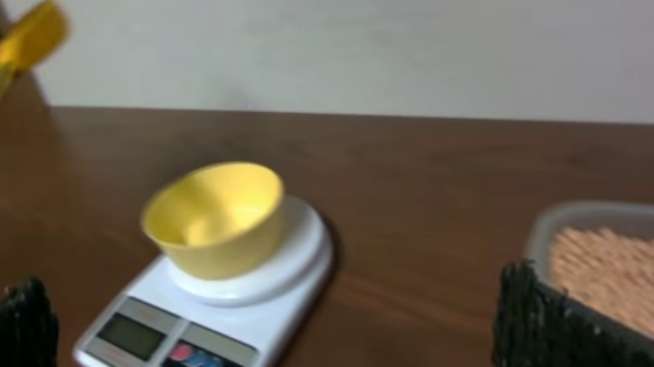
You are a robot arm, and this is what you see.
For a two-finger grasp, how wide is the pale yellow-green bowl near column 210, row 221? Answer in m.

0.116 meters

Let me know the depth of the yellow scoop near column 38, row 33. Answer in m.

0.305 meters

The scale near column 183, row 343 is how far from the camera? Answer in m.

0.325 meters

